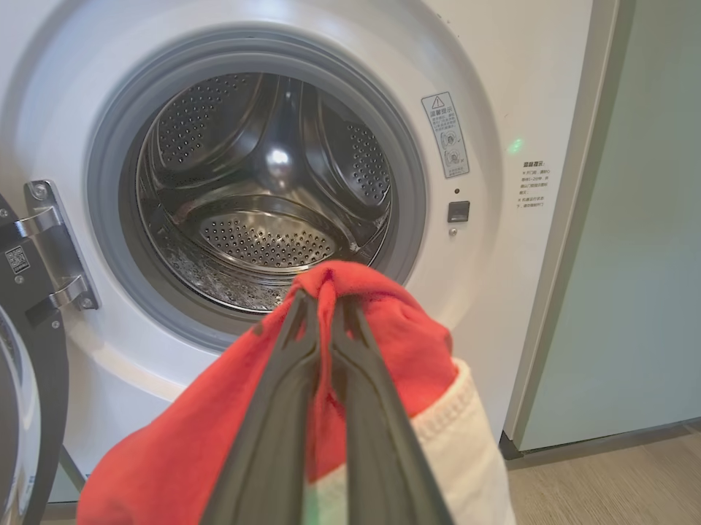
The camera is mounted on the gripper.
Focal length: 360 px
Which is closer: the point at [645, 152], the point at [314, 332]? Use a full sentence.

Of the point at [645, 152] and the point at [314, 332], the lower depth value goes to the point at [314, 332].

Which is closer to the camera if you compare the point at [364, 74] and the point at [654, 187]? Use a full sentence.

Comparing the point at [364, 74] with the point at [654, 187], the nearer to the camera is the point at [364, 74].

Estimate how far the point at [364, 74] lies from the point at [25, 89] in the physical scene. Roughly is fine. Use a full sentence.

Measured point to point, the point at [25, 89] and the point at [364, 74] are 0.28 m apart.

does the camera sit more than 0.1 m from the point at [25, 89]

yes

